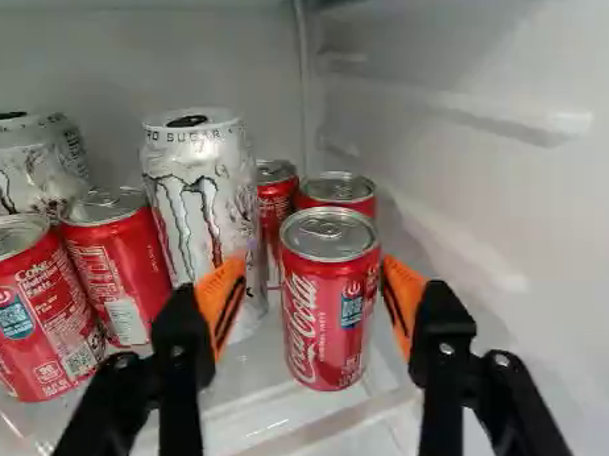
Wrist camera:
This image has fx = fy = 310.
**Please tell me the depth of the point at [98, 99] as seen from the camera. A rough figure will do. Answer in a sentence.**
Measured from the camera, the point at [98, 99] is 31 cm away.

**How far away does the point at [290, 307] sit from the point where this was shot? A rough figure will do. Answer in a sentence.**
In this image, the depth of the point at [290, 307] is roughly 18 cm.

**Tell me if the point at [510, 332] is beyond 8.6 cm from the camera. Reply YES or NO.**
YES

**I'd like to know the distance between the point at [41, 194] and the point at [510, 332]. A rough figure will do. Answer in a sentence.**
Going straight from the point at [41, 194] to the point at [510, 332] covers 30 cm.

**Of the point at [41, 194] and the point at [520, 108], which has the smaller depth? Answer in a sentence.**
Out of the point at [41, 194] and the point at [520, 108], closest to the camera is the point at [520, 108].

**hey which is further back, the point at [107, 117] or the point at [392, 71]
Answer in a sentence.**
When the point at [107, 117] and the point at [392, 71] are compared by camera distance, the farther is the point at [107, 117].

